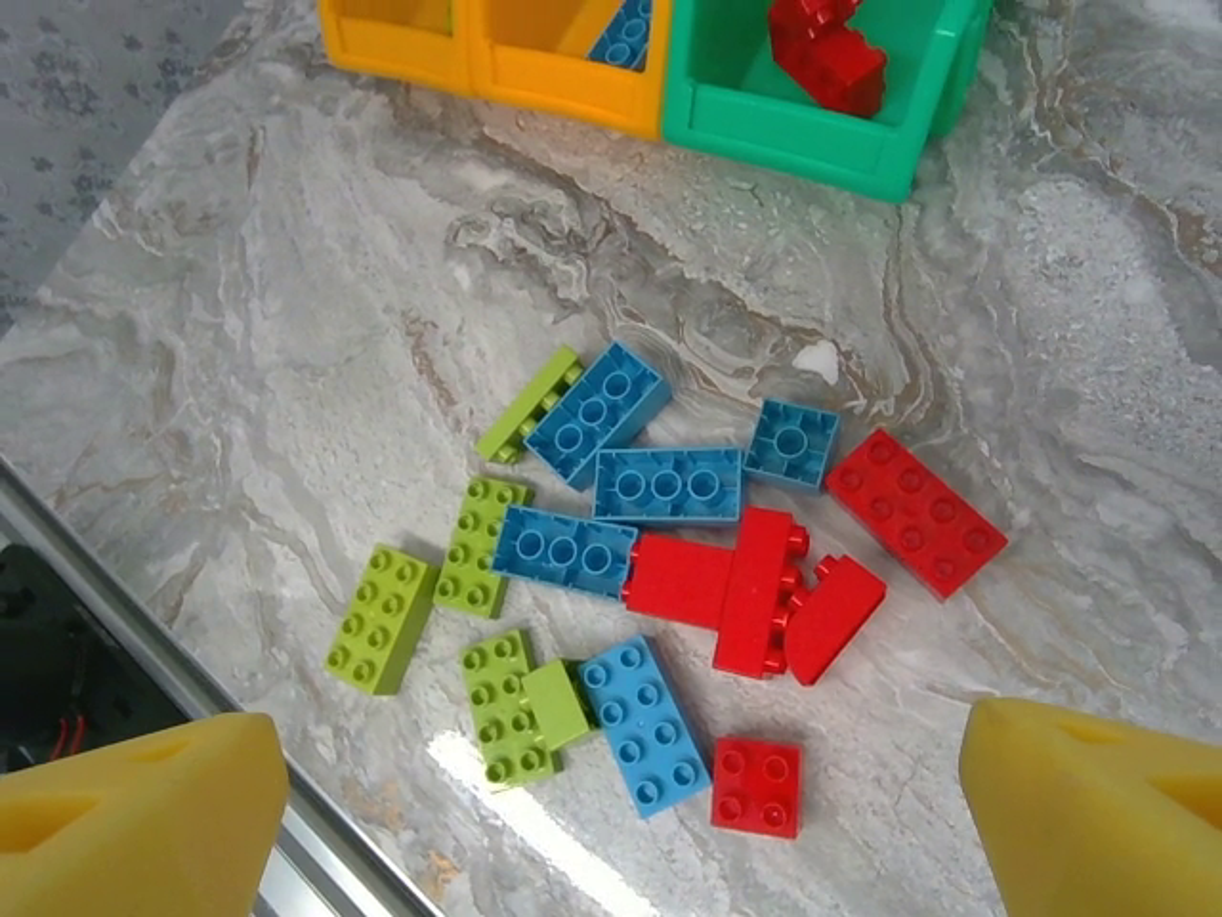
1. Would a 6 cm slot accommodate the lime green brick at <379, 616> widthwise? Write 1 for yes and 0 for no.
1
2. Tell me if the long red brick at <915, 503> would slide into a 1.7 cm opening without touching the sides. Write 1 for yes and 0 for no.
0
3. What is the longest dimension of the long red brick at <915, 503>? Give it in cm.
about 6.4 cm
4. closer one? the long red brick at <915, 503> / the lime green brick at <379, 616>
the long red brick
